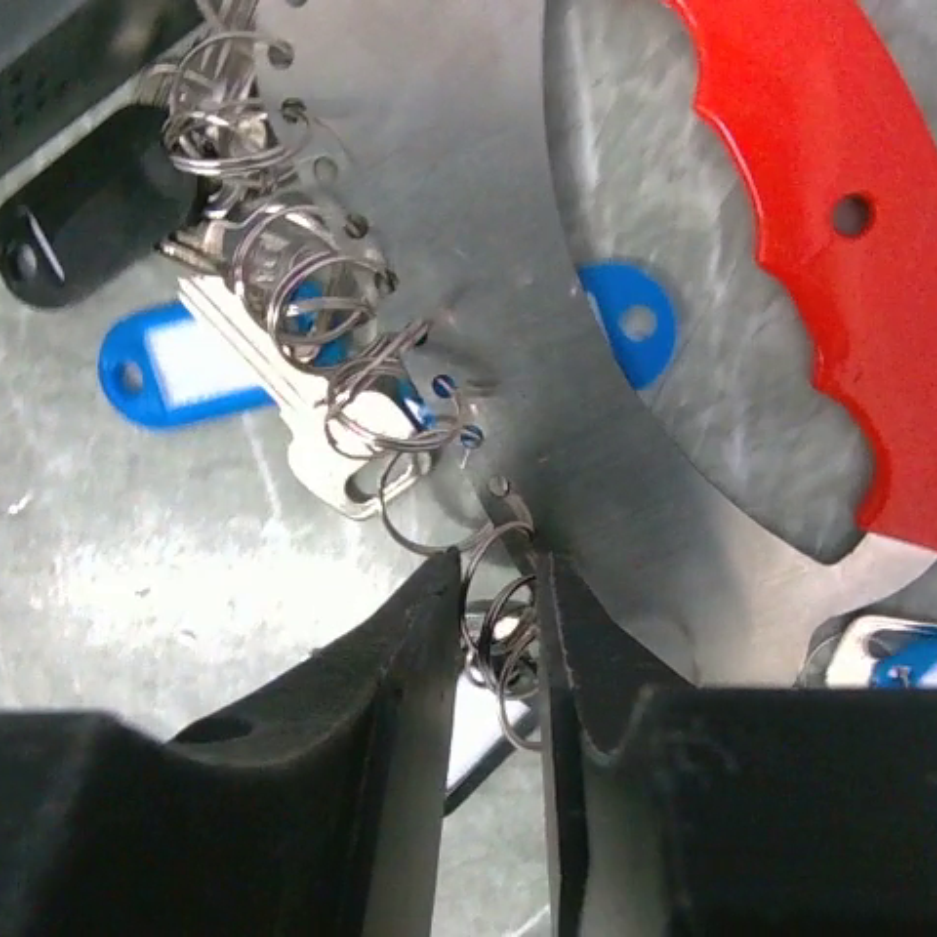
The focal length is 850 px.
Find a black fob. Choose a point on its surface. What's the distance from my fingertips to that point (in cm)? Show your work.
Where the fingertips would meet: at (499, 571), depth: about 14.9 cm
Black fob: at (88, 196), depth: about 14.2 cm
Ahead = object depth - fingertip depth = 14.2 - 14.9 = -0.7 cm
Right of the fingertips: about -6.9 cm
Down from the fingertips: about -6.4 cm
Distance = sqrt(ahead^2 + right^2 + down^2) = sqrt((-0.7)^2 + (-6.9)^2 + (-6.4)^2) = 9.4 cm
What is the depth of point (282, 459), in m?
0.16
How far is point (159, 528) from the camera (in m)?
0.17
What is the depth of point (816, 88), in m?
0.12
